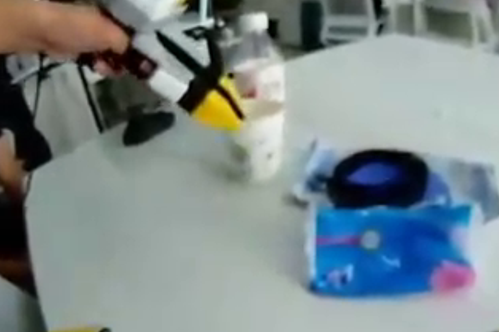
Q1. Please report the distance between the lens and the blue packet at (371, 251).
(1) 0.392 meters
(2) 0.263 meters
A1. (2)

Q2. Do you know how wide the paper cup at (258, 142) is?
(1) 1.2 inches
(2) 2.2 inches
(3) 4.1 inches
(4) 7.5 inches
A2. (2)

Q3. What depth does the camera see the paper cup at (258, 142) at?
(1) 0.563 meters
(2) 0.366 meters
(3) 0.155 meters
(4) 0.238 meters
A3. (2)

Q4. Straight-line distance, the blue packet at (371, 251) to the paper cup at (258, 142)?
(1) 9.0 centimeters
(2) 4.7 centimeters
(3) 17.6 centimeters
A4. (3)

